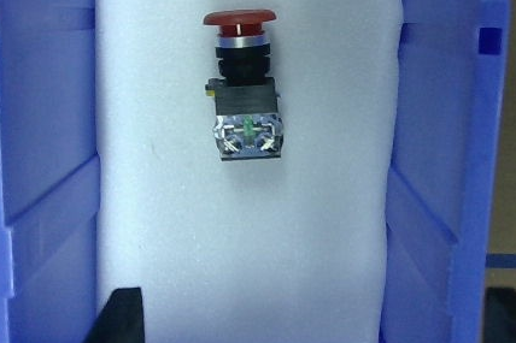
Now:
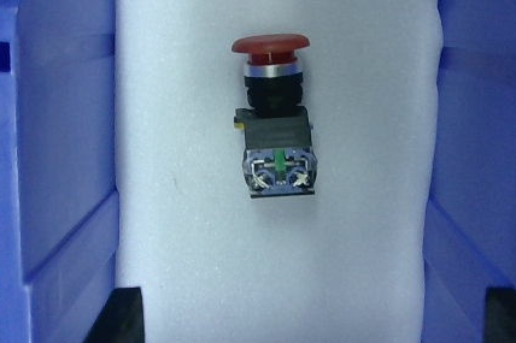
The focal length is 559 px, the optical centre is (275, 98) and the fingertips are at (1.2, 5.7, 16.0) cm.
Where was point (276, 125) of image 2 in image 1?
[245, 92]
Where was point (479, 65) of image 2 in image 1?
[432, 37]
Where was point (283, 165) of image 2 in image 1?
[252, 130]
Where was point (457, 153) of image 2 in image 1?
[412, 120]
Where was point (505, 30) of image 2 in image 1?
[452, 3]
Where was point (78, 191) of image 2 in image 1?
[59, 152]
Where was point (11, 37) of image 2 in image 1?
out of view
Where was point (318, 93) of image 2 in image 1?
[287, 65]
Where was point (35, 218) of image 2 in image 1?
[16, 171]
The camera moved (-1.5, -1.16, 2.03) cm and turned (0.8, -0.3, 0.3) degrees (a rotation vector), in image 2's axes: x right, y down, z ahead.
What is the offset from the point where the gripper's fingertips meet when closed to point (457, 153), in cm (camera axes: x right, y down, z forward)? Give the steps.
Match in image 1: (412, 120)
Lens distortion: small
Without the rotation = (412, 120) rotated by (-0.8, 0.3, -0.3) degrees = (415, 127)
Shift in x = 415 - 457 = -42 px
Pixels from centre = 415 - 275 = 140 px
Depth = (focal length * move right - pixels from centre * move ahead) / shift = (559 * (-1.5) - 140 * 2.03) / (-42) = (-838.5 - 284.2) / (-42) = -1122.7 / (-42) = 26.7 cm
Right of the camera = (x - centre x) * depth / focal length = (457 - 275) * 26.7 / 559 = 8.7 cm
Down from the camera = (y - centre y) * depth / focal length = (153 - 98) * 26.7 / 559 = 2.6 cm
From the fingertips = (right, down, depth) - fingertips = (8.7, 2.6, 26.7) - (1.2, 5.7, 16.0) = (7.5, -3.1, 10.7) cm
Would closing now pinch that exact spot? no
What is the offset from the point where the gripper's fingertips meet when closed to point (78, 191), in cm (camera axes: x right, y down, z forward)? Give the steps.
Match in image 1: (59, 152)
Lens distortion: small
Without the rotation = (59, 152) rotated by (-0.8, 0.3, -0.3) degrees = (62, 161)
Shift in y = 161 - 191 = -30 px
Pixels from centre = 161 - 98 = 63 px
Depth = (focal length * move down - pixels from centre * move ahead) / shift = (559 * (-1.16) - 63 * 2.03) / (-30) = (-648.44 - 127.89) / (-30) = -776.33 / (-30) = 25.9 cm
Right of the camera = (x - centre x) * depth / focal length = (78 - 275) * 25.9 / 559 = -9.1 cm
Down from the camera = (y - centre y) * depth / focal length = (191 - 98) * 25.9 / 559 = 4.3 cm
From the fingertips = (right, down, depth) - fingertips = (-9.1, 4.3, 25.9) - (1.2, 5.7, 16.0) = (-10.3, -1.4, 9.9) cm
Would closing now pinch that exact spot? no
